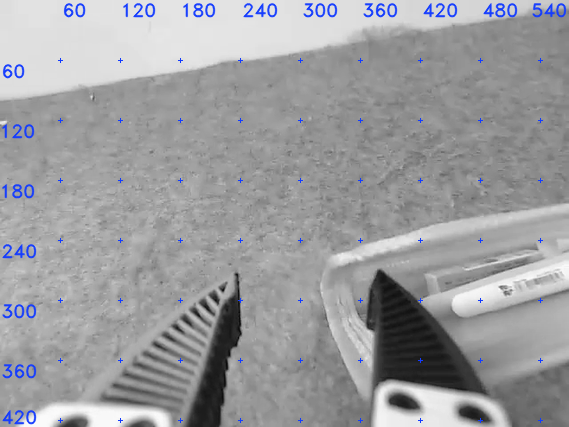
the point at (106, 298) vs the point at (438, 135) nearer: the point at (106, 298)
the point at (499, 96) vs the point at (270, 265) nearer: the point at (270, 265)
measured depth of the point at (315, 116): 35.1 cm
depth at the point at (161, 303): 25.8 cm
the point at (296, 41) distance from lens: 41.6 cm
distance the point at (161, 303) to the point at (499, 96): 30.4 cm
